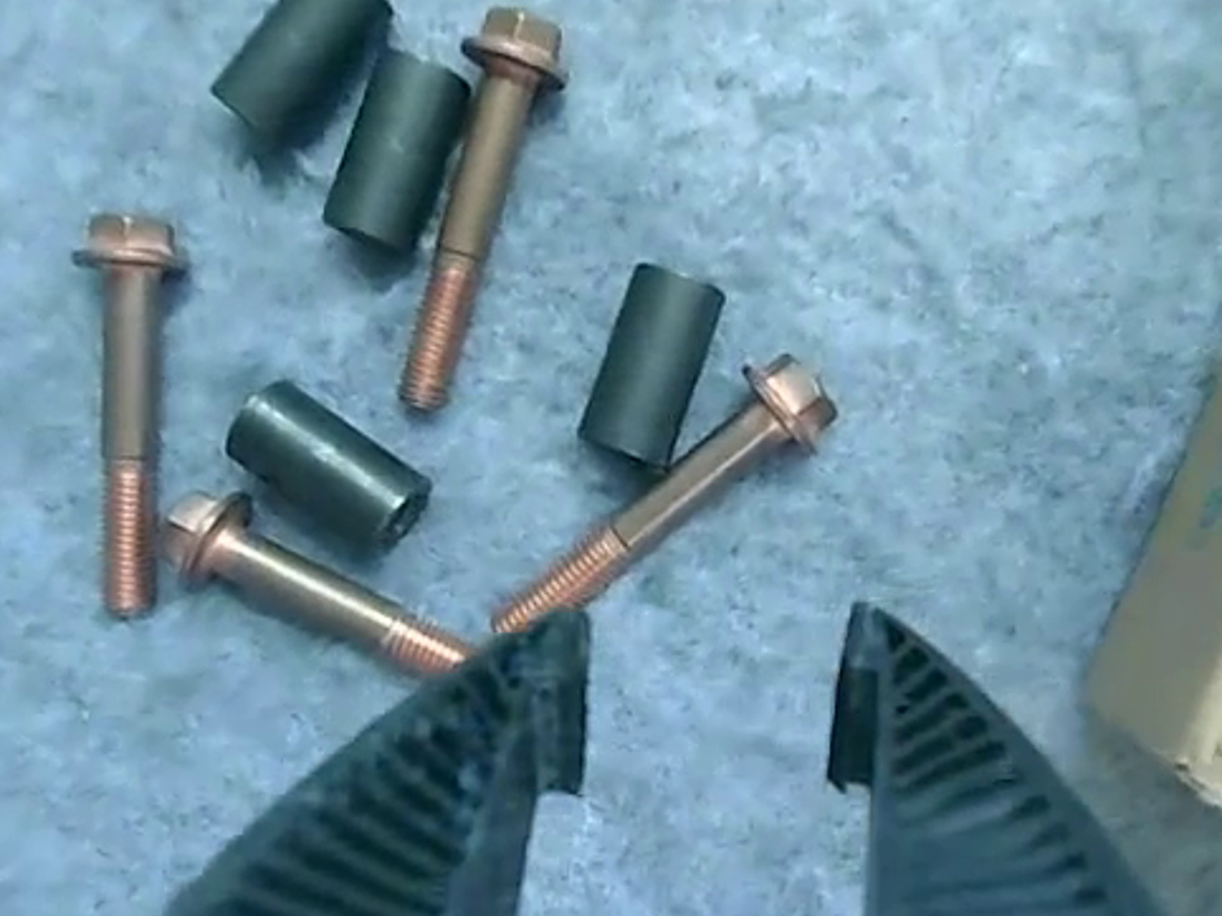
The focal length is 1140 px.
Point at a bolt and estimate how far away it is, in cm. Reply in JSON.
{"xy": [514, 49], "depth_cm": 20.5}
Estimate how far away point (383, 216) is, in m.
0.207
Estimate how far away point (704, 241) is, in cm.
21.8
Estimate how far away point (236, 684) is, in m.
0.221
